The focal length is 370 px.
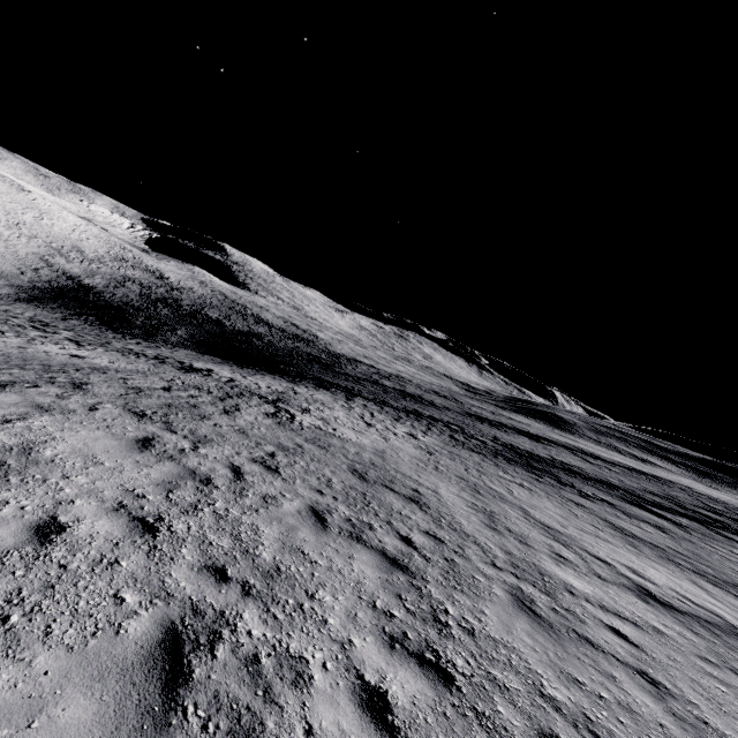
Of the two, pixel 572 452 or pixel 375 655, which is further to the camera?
pixel 572 452

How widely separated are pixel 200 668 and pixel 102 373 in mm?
13881

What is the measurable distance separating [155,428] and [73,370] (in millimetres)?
6070

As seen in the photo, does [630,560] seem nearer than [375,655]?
No

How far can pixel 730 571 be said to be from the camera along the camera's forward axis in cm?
1463

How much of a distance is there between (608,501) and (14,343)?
97.2ft

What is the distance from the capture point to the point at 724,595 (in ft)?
38.7

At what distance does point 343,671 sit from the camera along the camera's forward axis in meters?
3.78

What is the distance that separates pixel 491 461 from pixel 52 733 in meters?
23.3

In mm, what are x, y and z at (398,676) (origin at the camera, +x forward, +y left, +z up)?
(3967, -316, -3304)

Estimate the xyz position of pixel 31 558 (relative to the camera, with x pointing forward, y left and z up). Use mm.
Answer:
(3838, 3508, -1973)

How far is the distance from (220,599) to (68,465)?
382cm

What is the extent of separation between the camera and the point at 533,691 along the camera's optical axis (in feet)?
14.6

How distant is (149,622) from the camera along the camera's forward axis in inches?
140

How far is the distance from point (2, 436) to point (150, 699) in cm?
574

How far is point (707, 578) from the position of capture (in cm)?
1303

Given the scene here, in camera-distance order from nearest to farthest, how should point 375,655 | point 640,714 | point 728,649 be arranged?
point 375,655
point 640,714
point 728,649

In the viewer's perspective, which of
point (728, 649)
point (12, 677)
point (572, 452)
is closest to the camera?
point (12, 677)

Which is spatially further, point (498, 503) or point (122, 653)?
point (498, 503)

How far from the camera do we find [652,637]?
7172 mm

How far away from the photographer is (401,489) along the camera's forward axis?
11.2 meters

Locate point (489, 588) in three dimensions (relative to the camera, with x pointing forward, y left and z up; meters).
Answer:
(6.73, -2.20, -4.01)

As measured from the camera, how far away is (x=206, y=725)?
2.83m
